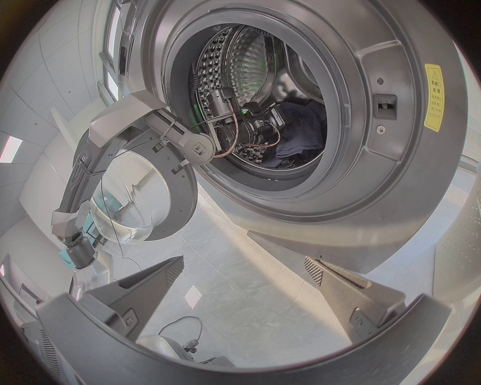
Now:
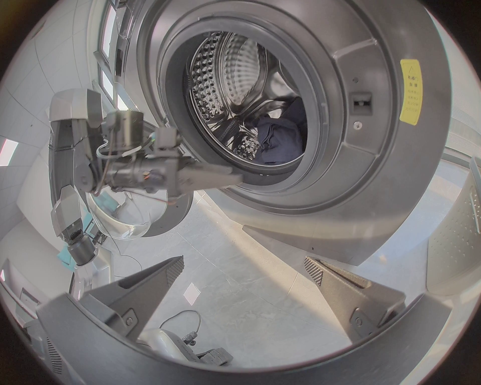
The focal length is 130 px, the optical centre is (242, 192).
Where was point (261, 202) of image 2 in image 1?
[269, 208]
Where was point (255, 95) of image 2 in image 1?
[263, 98]
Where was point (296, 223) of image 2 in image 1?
[306, 231]
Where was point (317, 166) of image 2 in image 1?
[334, 171]
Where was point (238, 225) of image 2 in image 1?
[242, 230]
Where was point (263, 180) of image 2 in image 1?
[271, 185]
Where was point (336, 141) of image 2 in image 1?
[357, 145]
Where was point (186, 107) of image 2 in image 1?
[191, 108]
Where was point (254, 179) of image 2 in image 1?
[261, 184]
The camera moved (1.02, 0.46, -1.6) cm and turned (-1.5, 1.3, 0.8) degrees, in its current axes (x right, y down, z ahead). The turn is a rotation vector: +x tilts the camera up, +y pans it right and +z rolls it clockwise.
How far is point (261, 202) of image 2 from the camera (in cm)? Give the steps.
In image 1: (269, 208)
Lens distortion: small
With the camera's turn undone = (269, 208) rotated by (1.5, -1.3, -0.8) degrees = (266, 204)
Disparity in x = 266 - 261 = 5 px, too small to triangulate
Estimated depth: about 33.8 cm
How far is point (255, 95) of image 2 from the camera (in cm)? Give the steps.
In image 1: (263, 98)
Lens distortion: too large to triangulate
Estimated depth: about 38.2 cm
